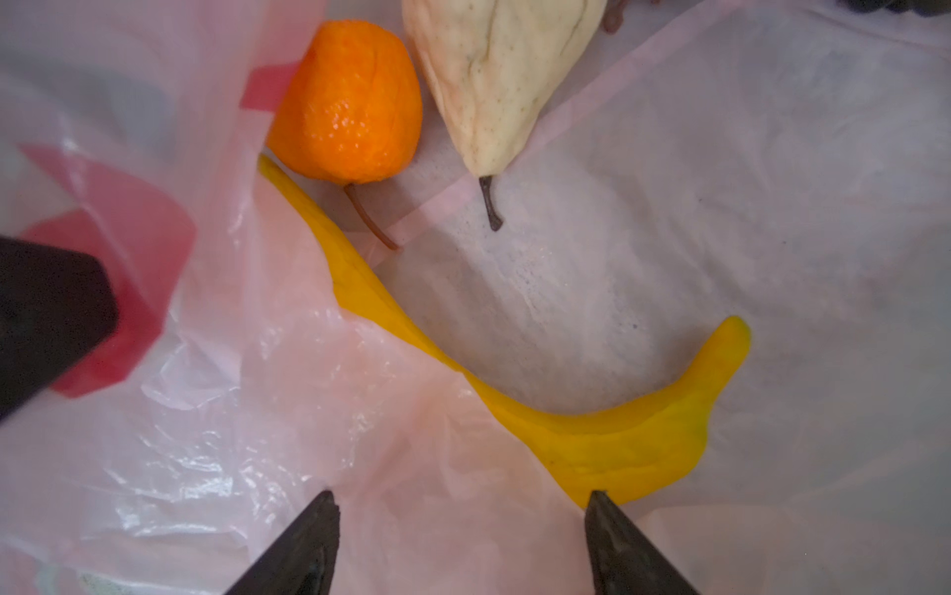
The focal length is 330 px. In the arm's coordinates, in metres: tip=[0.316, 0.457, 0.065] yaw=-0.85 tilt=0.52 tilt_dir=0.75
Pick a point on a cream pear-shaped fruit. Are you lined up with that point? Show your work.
Cream pear-shaped fruit: at (503, 78)
Going straight down, the gripper lands at: (457, 454)
Error right in the image ≈ 0.017 m
Error up in the image ≈ 0.126 m
Image right, in the arm's axes = (cos(yaw), sin(yaw)) = (cos(-0.85), sin(-0.85)) = (0.660, -0.751)
Image up, in the arm's axes = (-sin(yaw), cos(yaw)) = (0.751, 0.660)
Move = error right * image right + error up * image up = 0.017 * (0.660, -0.751) + 0.126 * (0.751, 0.660) = (0.106, 0.070) m
Goal = tip + move = (0.316, 0.457) + (0.106, 0.070) = (0.422, 0.527) m
Distance to move = sqrt(0.106^2 + 0.070^2) = 0.127 m
Lined up (within 0.02 m)? 0.127 >= 0.02, so no
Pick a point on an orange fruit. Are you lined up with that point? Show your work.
Orange fruit: at (350, 102)
Going straight down, the gripper lands at: (457, 454)
Error right in the image ≈ -0.033 m
Error up in the image ≈ 0.115 m
Image right, in the arm's axes = (cos(yaw), sin(yaw)) = (cos(-0.85), sin(-0.85)) = (0.660, -0.751)
Image up, in the arm's axes = (-sin(yaw), cos(yaw)) = (0.751, 0.660)
Move = error right * image right + error up * image up = -0.033 * (0.660, -0.751) + 0.115 * (0.751, 0.660) = (0.065, 0.101) m
Goal = tip + move = (0.316, 0.457) + (0.065, 0.101) = (0.381, 0.558) m
Distance to move = sqrt(0.065^2 + 0.101^2) = 0.120 m
Lined up (within 0.02 m)? 0.120 >= 0.02, so no
